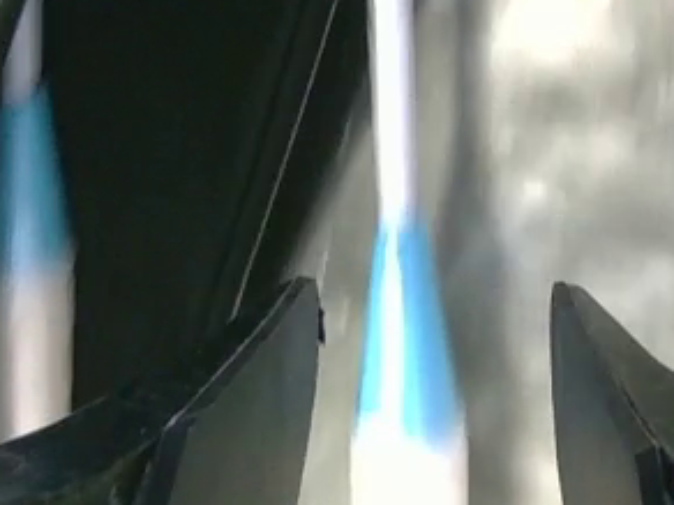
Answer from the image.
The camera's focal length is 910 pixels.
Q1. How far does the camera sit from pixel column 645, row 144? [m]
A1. 0.162 meters

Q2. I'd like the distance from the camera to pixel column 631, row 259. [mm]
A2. 174 millimeters

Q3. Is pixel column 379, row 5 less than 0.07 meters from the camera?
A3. no

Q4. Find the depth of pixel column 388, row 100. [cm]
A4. 16.7 centimeters

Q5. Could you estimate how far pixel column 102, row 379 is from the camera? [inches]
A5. 10.9 inches

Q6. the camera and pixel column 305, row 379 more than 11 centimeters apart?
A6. yes

